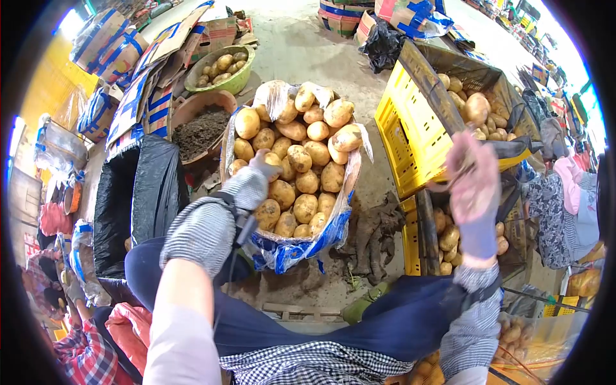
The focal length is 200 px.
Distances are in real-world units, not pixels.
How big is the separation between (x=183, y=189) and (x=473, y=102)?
922 mm

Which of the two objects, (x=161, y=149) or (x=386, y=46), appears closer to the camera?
(x=161, y=149)

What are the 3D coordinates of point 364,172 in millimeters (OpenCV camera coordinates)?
(218, -98, 793)

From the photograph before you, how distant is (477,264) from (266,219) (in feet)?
1.642

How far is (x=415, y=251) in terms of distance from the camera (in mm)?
641

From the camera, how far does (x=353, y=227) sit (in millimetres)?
691

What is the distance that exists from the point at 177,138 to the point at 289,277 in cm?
80.4

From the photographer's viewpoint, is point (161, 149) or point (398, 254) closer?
point (161, 149)

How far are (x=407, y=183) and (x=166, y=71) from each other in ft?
4.304

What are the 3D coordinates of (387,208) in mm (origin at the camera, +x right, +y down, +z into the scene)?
(273, 43, 683)

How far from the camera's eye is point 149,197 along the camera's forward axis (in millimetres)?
435

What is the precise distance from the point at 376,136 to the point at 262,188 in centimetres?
62.4

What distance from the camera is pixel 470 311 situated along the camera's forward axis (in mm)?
200

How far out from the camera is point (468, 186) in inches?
9.22

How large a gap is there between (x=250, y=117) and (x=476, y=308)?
0.676 metres

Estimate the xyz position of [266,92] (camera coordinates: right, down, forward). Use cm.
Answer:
(-13.4, -30.6, 51.3)

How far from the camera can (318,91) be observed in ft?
1.717

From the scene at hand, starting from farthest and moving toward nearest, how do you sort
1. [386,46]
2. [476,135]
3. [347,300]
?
[386,46]
[347,300]
[476,135]

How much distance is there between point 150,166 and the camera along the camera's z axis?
0.458 m

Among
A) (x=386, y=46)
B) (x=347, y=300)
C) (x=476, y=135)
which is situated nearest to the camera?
(x=476, y=135)

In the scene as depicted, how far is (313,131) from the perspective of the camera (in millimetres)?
578

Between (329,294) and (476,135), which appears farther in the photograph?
(329,294)

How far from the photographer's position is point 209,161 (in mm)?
794
